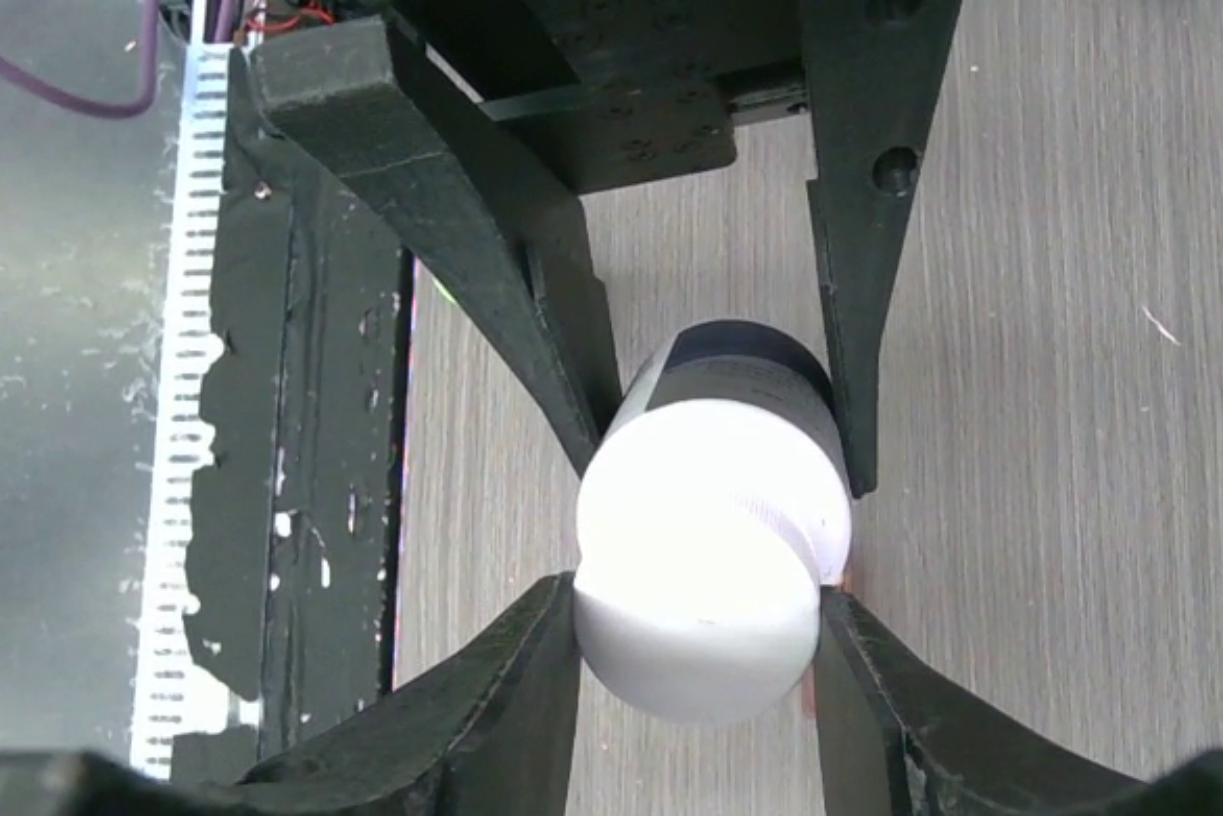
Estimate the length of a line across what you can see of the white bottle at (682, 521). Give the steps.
Real size ~ 4.8 cm
Edge pixels: (576, 518), (850, 526)
Size in the image = sqrt((850 - 576)**2 + (526 - 518)**2) = 274 px
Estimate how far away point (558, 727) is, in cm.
12.9
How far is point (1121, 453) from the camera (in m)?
0.431
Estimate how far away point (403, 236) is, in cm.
15.6
